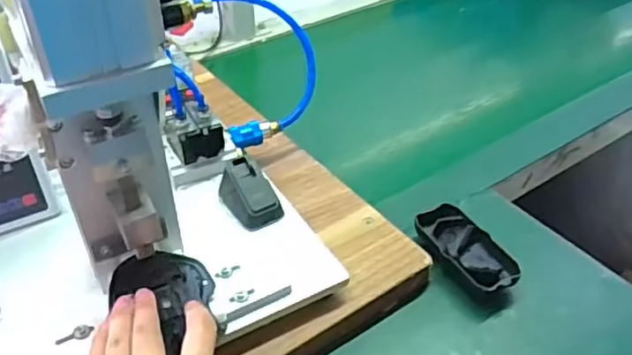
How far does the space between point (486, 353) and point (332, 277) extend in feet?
0.49

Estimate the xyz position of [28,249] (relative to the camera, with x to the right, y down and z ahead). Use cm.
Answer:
(-25.3, 6.3, 54.9)

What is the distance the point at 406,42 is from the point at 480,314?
560 millimetres

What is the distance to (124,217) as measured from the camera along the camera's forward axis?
1.414 ft

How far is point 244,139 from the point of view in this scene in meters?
0.66

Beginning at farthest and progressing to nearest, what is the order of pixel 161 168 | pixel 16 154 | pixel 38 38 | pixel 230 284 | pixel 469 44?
pixel 469 44
pixel 230 284
pixel 161 168
pixel 16 154
pixel 38 38

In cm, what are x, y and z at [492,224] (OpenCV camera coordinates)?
(18.3, 4.9, 64.4)

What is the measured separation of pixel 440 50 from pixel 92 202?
2.312ft

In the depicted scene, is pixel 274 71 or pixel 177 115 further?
pixel 274 71

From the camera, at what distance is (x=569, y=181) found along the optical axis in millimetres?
1331

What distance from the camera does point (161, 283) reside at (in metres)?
0.46

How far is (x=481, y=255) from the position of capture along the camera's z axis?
1.943 feet

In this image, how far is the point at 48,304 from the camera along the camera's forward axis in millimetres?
500

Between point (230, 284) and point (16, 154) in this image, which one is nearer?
point (16, 154)

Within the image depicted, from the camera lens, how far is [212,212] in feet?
1.93

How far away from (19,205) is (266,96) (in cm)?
52.7

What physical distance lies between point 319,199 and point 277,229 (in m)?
0.09

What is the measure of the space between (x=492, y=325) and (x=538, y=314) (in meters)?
0.05

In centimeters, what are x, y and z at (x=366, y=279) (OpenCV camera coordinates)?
(4.5, 9.1, 55.5)

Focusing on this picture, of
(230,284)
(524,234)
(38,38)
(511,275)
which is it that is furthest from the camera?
(524,234)

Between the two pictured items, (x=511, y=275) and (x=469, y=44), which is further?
(x=469, y=44)

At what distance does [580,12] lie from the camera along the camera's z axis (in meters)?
1.17

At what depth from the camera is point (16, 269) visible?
0.53m
